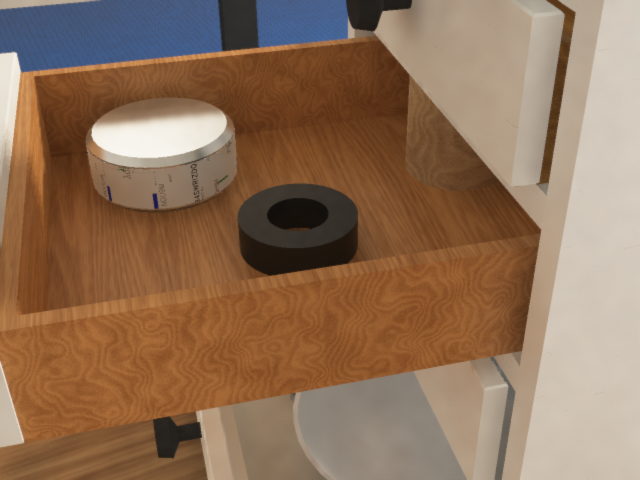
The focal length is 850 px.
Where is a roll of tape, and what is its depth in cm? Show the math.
Position in the image: (297, 212)
Edges: (239, 236), (357, 217)
Size in the image = √((357 − 239)² + (236 − 217)²) = 120 px
Real size ≈ 6.1 cm
Depth = focal length × real size / size in the image = 850 × 6.1 / 120 = 43.2 cm
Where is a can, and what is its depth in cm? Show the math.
Position in the image: (162, 154)
Edges: (89, 160), (235, 149)
Size in the image = √((235 − 89)² + (160 − 149)²) = 146 px
Real size ≈ 8.1 cm
Depth = focal length × real size / size in the image = 850 × 8.1 / 146 = 47.2 cm
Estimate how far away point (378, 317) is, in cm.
35.1
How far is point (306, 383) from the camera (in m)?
0.362
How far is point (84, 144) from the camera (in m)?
0.535
